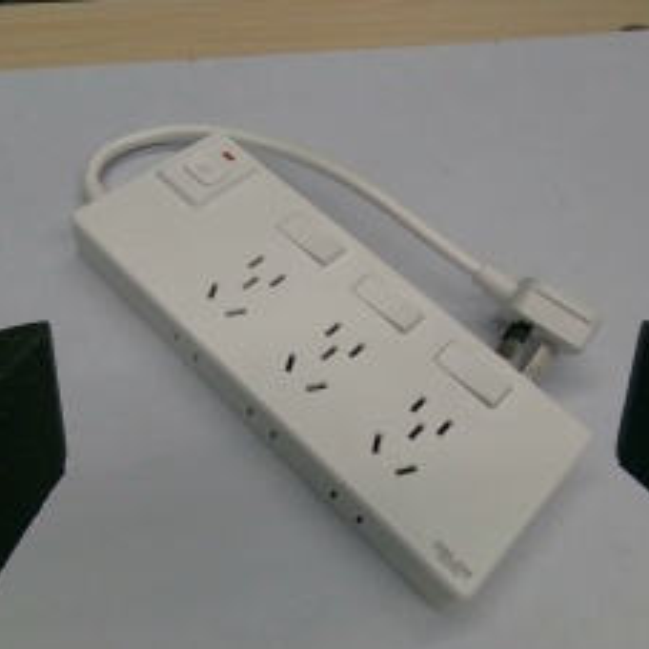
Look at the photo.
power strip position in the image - x=324, y=378
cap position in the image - Can't see any cap
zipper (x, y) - Not in view
